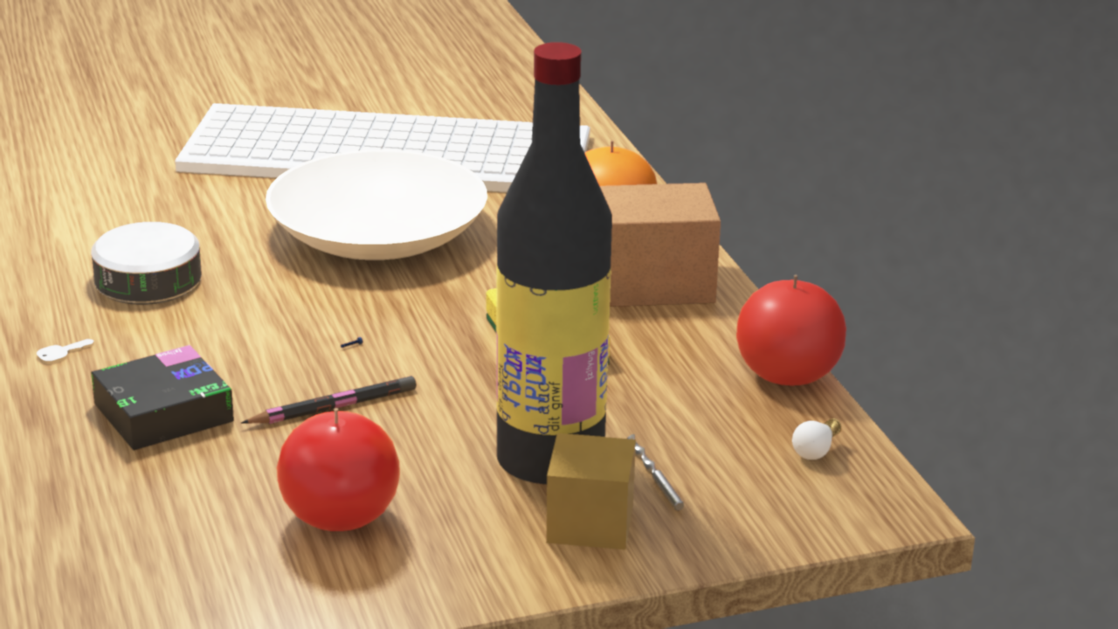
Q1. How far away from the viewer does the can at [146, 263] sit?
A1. about 5.3 feet

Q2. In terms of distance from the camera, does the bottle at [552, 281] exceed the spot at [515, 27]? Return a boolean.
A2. false

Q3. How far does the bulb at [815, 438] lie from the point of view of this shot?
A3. about 4.7 feet

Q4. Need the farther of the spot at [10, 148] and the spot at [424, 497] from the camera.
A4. the spot at [10, 148]

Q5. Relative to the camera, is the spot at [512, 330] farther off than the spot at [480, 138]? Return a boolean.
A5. false

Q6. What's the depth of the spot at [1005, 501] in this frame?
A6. about 9.0 feet

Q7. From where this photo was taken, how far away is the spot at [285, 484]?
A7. about 4.4 feet

